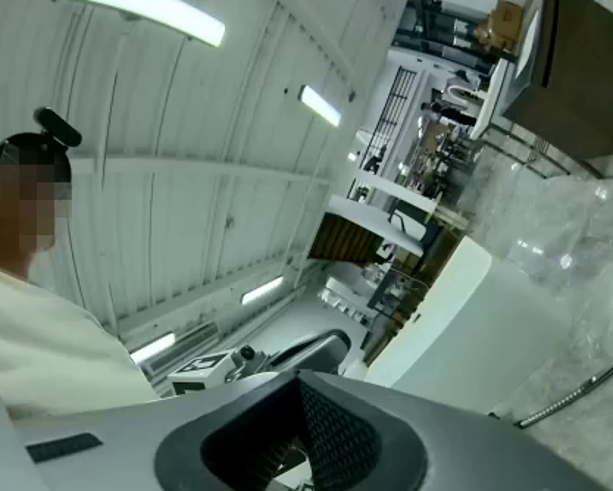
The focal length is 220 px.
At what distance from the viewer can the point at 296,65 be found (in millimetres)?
2385

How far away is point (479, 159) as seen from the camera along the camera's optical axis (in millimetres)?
3339

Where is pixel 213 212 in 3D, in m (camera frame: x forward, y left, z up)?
(2.485, 1.080, 0.399)

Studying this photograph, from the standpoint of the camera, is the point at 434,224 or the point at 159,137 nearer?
the point at 159,137

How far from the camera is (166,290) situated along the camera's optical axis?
92.18 inches

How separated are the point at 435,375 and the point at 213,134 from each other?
2635 millimetres

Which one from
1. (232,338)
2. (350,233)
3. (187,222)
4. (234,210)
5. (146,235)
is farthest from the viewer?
(350,233)

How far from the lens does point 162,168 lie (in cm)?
160.3

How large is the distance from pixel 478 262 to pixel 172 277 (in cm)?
281.0

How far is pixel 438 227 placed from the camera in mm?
3911

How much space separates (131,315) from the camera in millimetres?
2004

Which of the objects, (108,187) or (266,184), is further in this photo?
(266,184)

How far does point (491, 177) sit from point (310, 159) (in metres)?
3.151

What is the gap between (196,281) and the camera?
2.724 m

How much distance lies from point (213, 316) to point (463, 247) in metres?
3.367

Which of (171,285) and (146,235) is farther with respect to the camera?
(171,285)

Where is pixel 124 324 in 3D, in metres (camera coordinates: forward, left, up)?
(1.882, 1.964, -0.818)

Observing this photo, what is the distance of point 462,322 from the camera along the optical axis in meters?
0.908

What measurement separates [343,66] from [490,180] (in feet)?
9.980

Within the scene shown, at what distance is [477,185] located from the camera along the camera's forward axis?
3.396 meters

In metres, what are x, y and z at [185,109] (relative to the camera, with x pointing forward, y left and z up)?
(1.645, 1.027, 1.204)

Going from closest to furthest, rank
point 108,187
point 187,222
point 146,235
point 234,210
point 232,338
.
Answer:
point 108,187 → point 146,235 → point 187,222 → point 234,210 → point 232,338

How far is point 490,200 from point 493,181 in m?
0.512
